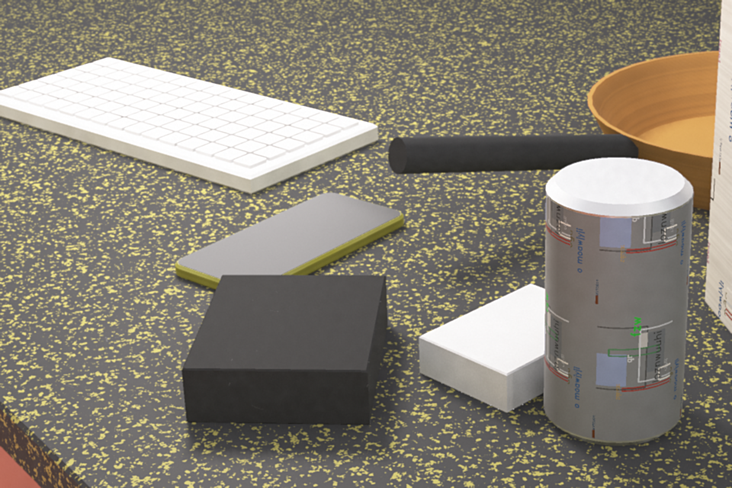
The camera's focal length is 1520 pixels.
Question: The can: how long? Tell me briefly.
Answer: 0.134 m, roughly.

Question: What would you say the width of the can is? Tell me briefly.
Answer: Roughly 0.065 m.

Question: Let me know the depth of the keyboard. Tell me briefly.
Answer: 1.110 m.

Question: What is the true 3D distance from the keyboard at 185,123 to the can at 616,299? Tell me briefly.
Answer: The distance is about 0.510 m.

Question: Which one's further back, the phone or the box at 288,351? Tell me briefly.
Answer: The phone is deeper.

